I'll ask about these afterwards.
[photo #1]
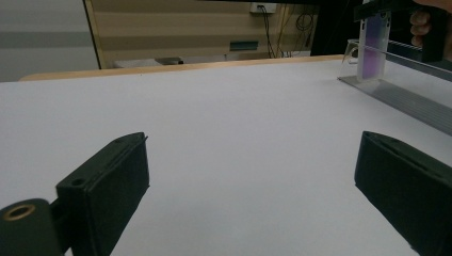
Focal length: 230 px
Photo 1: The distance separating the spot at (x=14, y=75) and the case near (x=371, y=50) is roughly 1550 millimeters.
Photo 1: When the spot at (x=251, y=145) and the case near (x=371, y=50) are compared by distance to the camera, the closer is the spot at (x=251, y=145).
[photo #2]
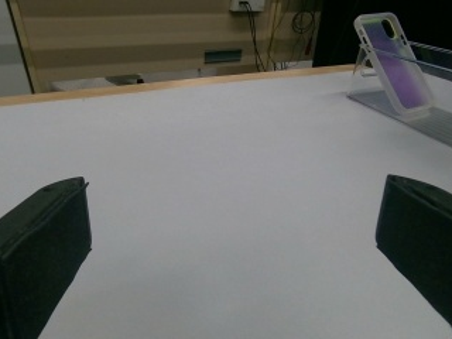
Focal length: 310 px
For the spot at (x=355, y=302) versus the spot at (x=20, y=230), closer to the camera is the spot at (x=20, y=230).
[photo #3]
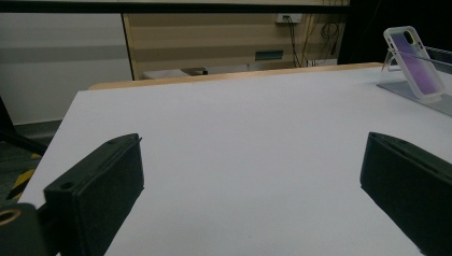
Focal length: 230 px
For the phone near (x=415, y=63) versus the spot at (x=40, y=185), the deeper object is the phone near (x=415, y=63).
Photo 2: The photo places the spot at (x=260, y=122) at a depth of 369 millimeters.
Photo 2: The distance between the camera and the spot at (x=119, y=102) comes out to 386 millimeters.
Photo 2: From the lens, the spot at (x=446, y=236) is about 76 millimeters away.
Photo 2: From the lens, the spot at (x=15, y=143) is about 282 millimeters away.
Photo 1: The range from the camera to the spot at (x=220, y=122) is 287 millimeters.
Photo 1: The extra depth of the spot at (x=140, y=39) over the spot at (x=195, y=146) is 1091 millimeters.
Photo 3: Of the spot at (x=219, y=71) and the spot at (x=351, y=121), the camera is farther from the spot at (x=219, y=71).
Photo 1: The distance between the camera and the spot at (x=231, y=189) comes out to 198 millimeters.
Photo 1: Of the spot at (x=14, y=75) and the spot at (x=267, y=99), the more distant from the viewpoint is the spot at (x=14, y=75).
